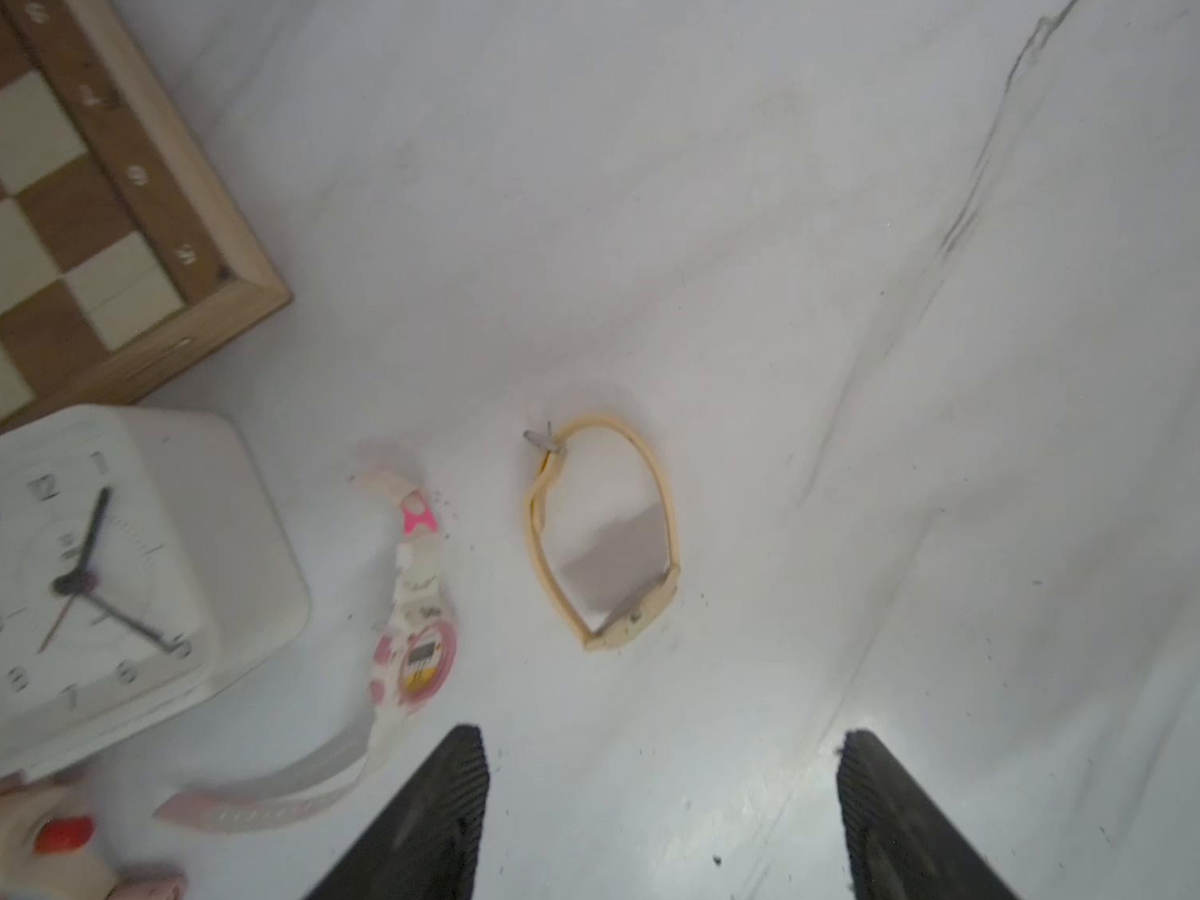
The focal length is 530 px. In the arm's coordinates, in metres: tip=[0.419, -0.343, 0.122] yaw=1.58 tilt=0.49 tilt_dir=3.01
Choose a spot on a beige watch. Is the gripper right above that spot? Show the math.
Beige watch: at (626, 623)
Where the gripper would land: (659, 615)
Offset right in the picture ≈ -0.012 m
Offset up in the picture ≈ -0.002 m
Picture right, in the arm's axes = (cos(yaw), sin(yaw)) = (cos(1.58), sin(1.58)) = (-0.009, 1.000)
Picture up, in the arm's axes = (-sin(yaw), cos(yaw)) = (-1.000, -0.009)
Move = offset right × picture right + offset up × picture up = -0.012 × (-0.009, 1.000) + (-0.002) × (-1.000, -0.009) = (0.002, -0.012) m
Goal = tip + move = (0.419, -0.343) + (0.002, -0.012) = (0.421, -0.355) m
Length of the move = √(0.002² + (-0.012)²) = 0.012 m
Lined up (within 0.02 m)? 0.012 < 0.02, so yes
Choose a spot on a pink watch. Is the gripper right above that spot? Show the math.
Pink watch: at (418, 658)
Where the gripper would land: (659, 615)
Offset right in the picture ≈ -0.081 m
Offset up in the picture ≈ -0.008 m
Picture right, in the arm's axes = (cos(yaw), sin(yaw)) = (cos(1.58), sin(1.58)) = (-0.009, 1.000)
Picture up, in the arm's axes = (-sin(yaw), cos(yaw)) = (-1.000, -0.009)
Move = offset right × picture right + offset up × picture up = -0.081 × (-0.009, 1.000) + (-0.008) × (-1.000, -0.009) = (0.009, -0.081) m
Goal = tip + move = (0.419, -0.343) + (0.009, -0.081) = (0.428, -0.424) m
Length of the move = √(0.009² + (-0.081)²) = 0.081 m
Lined up (within 0.02 m)? 0.081 ≥ 0.02, so no
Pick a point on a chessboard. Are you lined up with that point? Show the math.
Chessboard: at (51, 206)
Where the gripper would land: (659, 615)
Offset right in the picture ≈ -0.183 m
Offset up in the picture ≈ 0.124 m
Picture right, in the arm's axes = (cos(yaw), sin(yaw)) = (cos(1.58), sin(1.58)) = (-0.009, 1.000)
Picture up, in the arm's axes = (-sin(yaw), cos(yaw)) = (-1.000, -0.009)
Move = offset right × picture right + offset up × picture up = -0.183 × (-0.009, 1.000) + 0.124 × (-1.000, -0.009) = (-0.122, -0.184) m
Goal = tip + move = (0.419, -0.343) + (-0.122, -0.184) = (0.297, -0.527) m
Length of the move = √((-0.122)² + (-0.184)²) = 0.221 m
Lined up (within 0.02 m)? 0.221 ≥ 0.02, so no
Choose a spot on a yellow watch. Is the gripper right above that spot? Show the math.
Yellow watch: at (610, 534)
Where the gripper would land: (659, 615)
Offset right in the picture ≈ -0.019 m
Offset up in the picture ≈ 0.027 m
Picture right, in the arm's axes = (cos(yaw), sin(yaw)) = (cos(1.58), sin(1.58)) = (-0.009, 1.000)
Picture up, in the arm's axes = (-sin(yaw), cos(yaw)) = (-1.000, -0.009)
Move = offset right × picture right + offset up × picture up = -0.019 × (-0.009, 1.000) + 0.027 × (-1.000, -0.009) = (-0.027, -0.019) m
Goal = tip + move = (0.419, -0.343) + (-0.027, -0.019) = (0.392, -0.362) m
Length of the move = √((-0.027)² + (-0.019)²) = 0.033 m
Lined up (within 0.02 m)? 0.033 ≥ 0.02, so no
